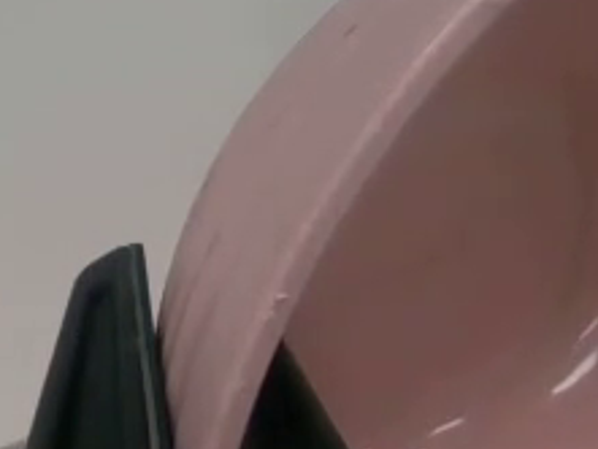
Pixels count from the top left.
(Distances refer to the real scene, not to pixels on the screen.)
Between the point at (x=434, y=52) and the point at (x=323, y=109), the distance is 0.5 in.
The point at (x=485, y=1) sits 3.1 in from the camera.
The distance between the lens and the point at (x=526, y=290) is 6.5 in.
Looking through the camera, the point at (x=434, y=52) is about 3.0 in away.
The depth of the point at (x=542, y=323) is 6.6 in.
